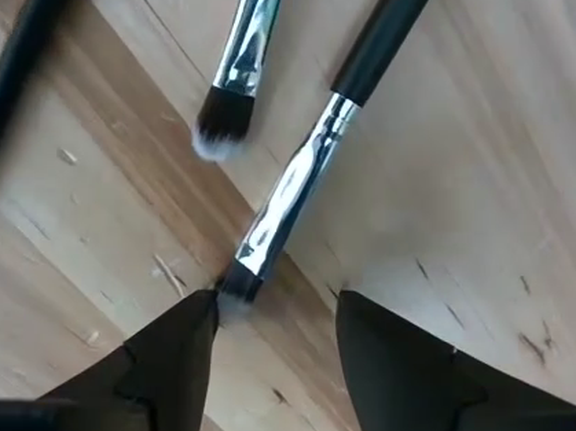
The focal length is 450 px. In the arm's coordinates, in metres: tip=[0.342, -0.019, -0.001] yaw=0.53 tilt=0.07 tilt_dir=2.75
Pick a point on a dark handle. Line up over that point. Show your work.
Dark handle: pixel (377, 36)
Spot straight below the gripper: (276, 319)
Error right in the picture ≈ 0.017 m
Error up in the picture ≈ 0.062 m
Picture right, in the arm's axes = (cos(yaw), sin(yaw)) = (cos(0.53), sin(0.53)) = (0.863, 0.506)
Picture up, in the arm's axes = (-sin(yaw), cos(yaw)) = (-0.506, 0.863)
Move = error right · picture right + error up · picture up = 0.017 · (0.863, 0.506) + 0.062 · (-0.506, 0.863) = (-0.017, 0.062) m
New position = tip + move = (0.342, -0.019) + (-0.017, 0.062) = (0.325, 0.043) m
Distance to move = √((-0.017)² + 0.062²) = 0.064 m
Lined up before moving (within 0.02 m)? 0.064 ≥ 0.02, so no
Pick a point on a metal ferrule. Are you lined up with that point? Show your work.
Metal ferrule: pixel (264, 242)
Spot straight below the gripper: (276, 319)
Error right in the picture ≈ -0.003 m
Error up in the picture ≈ 0.023 m
Picture right, in the arm's axes = (cos(yaw), sin(yaw)) = (cos(0.53), sin(0.53)) = (0.863, 0.506)
Picture up, in the arm's axes = (-sin(yaw), cos(yaw)) = (-0.506, 0.863)
Move = error right · picture right + error up · picture up = -0.003 · (0.863, 0.506) + 0.023 · (-0.506, 0.863) = (-0.014, 0.018) m
New position = tip + move = (0.342, -0.019) + (-0.014, 0.018) = (0.328, -0.001) m
Distance to move = √((-0.014)² + 0.018²) = 0.023 m
Lined up (within 0.02 m)? 0.023 ≥ 0.02, so no
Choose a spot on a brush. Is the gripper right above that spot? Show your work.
Brush: pixel (227, 107)
Spot straight below the gripper: (276, 319)
Error right in the picture ≈ -0.011 m
Error up in the picture ≈ 0.050 m
Picture right, in the arm's axes = (cos(yaw), sin(yaw)) = (cos(0.53), sin(0.53)) = (0.863, 0.506)
Picture up, in the arm's axes = (-sin(yaw), cos(yaw)) = (-0.506, 0.863)
Move = error right · picture right + error up · picture up = -0.011 · (0.863, 0.506) + 0.050 · (-0.506, 0.863) = (-0.035, 0.038) m
New position = tip + move = (0.342, -0.019) + (-0.035, 0.038) = (0.307, 0.019) m
Distance to move = √((-0.035)² + 0.038²) = 0.052 m
Lined up (within 0.02 m)? 0.052 ≥ 0.02, so no
